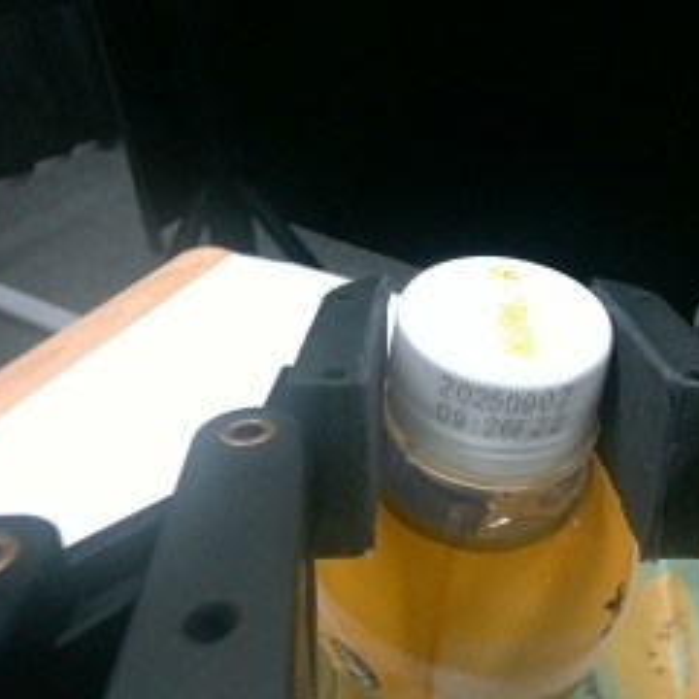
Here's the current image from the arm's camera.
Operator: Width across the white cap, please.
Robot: My estimate is 3.0 cm.
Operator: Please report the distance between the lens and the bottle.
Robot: About 9.2 cm.
